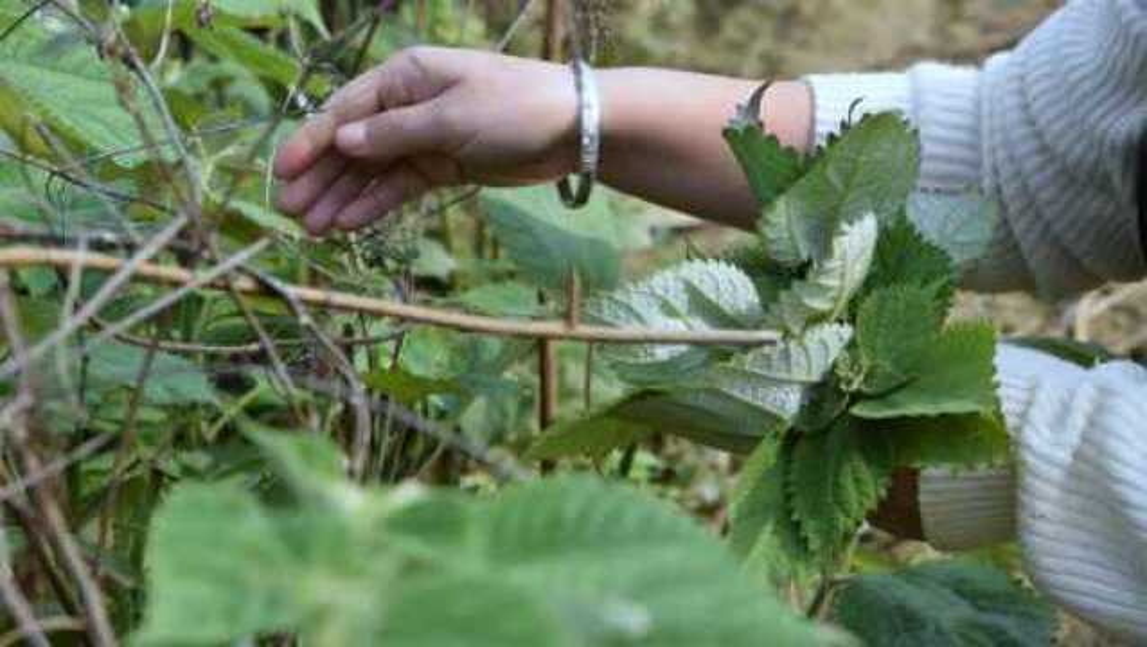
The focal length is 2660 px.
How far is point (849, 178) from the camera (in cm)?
109.3
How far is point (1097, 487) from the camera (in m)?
1.170
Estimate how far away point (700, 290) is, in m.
1.094
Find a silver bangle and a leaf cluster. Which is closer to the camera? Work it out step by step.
Silver bangle: at (585, 137), depth ≈ 127.8 cm
Leaf cluster: at (827, 351), depth ≈ 107.3 cm
Compare the depths: 107.3 < 127.8
Closer to the camera: leaf cluster
